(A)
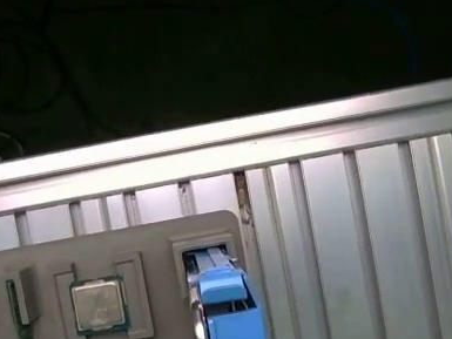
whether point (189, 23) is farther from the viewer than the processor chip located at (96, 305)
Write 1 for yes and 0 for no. 1
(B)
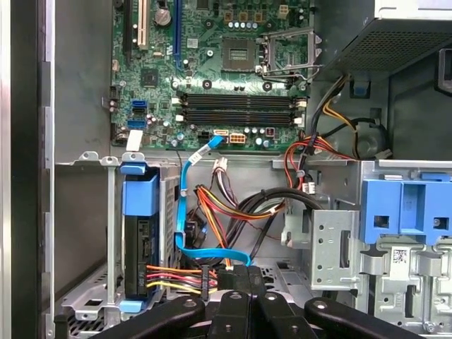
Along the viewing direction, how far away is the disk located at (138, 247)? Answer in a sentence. The disk located at (138, 247) is at a depth of 0.215 m.
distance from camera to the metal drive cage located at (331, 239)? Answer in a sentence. The metal drive cage located at (331, 239) appears at a camera distance of 0.205 m.
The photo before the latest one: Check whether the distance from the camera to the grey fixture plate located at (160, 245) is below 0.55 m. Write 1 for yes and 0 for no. 1
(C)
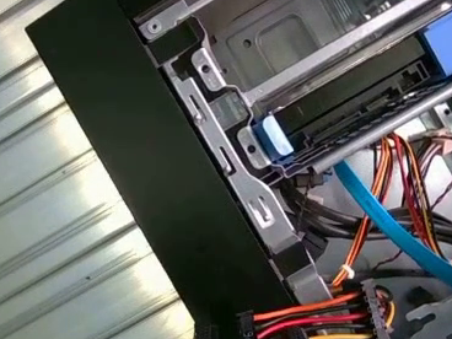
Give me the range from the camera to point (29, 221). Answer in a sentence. From the viewpoint of this photo, point (29, 221) is 0.355 m away.
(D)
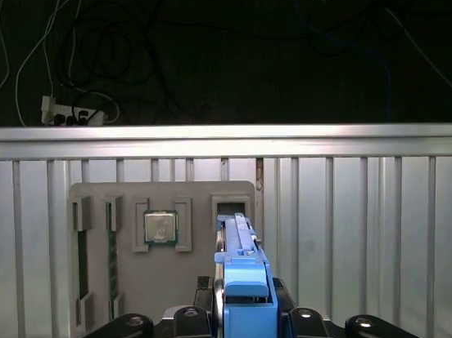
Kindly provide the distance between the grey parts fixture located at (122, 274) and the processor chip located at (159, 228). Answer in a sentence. The straight-line distance between the grey parts fixture located at (122, 274) and the processor chip located at (159, 228) is 0.072 m.
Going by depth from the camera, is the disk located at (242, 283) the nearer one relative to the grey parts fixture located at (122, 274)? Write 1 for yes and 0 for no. 1
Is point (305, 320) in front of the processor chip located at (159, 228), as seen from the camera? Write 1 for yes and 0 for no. 1
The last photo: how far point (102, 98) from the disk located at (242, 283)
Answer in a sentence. The 3D distance between point (102, 98) and the disk located at (242, 283) comes to 1.201 m.
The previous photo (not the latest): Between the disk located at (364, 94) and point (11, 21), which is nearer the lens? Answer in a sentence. In the depth comparison of point (11, 21) and the disk located at (364, 94), the closer one is the disk located at (364, 94).
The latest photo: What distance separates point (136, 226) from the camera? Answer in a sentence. In camera coordinates, point (136, 226) has a depth of 0.353 m.
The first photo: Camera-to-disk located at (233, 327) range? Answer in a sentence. The distance between the camera and the disk located at (233, 327) comes out to 0.169 m.
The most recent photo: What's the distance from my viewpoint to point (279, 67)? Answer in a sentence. The scene depth at point (279, 67) is 1.195 m.
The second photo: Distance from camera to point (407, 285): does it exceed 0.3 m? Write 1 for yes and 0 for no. 0
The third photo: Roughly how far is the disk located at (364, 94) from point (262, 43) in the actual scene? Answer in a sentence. In the real scene, the disk located at (364, 94) and point (262, 43) are separated by 0.160 m, point to point.
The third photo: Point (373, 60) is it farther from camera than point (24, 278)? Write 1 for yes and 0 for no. 0
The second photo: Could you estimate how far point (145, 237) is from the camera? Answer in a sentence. Along the camera's viewing axis, point (145, 237) is 0.215 m out.
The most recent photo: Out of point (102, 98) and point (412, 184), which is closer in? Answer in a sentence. Weighing point (102, 98) against point (412, 184) for camera distance, the nearer is point (412, 184).
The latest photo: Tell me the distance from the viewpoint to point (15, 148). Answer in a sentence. The camera sees point (15, 148) at a depth of 0.363 m.
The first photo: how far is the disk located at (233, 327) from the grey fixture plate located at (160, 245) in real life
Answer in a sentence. A straight line from the grey fixture plate located at (160, 245) to the disk located at (233, 327) would be 0.156 m long.
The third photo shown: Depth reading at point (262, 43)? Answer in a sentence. The camera sees point (262, 43) at a depth of 0.338 m.
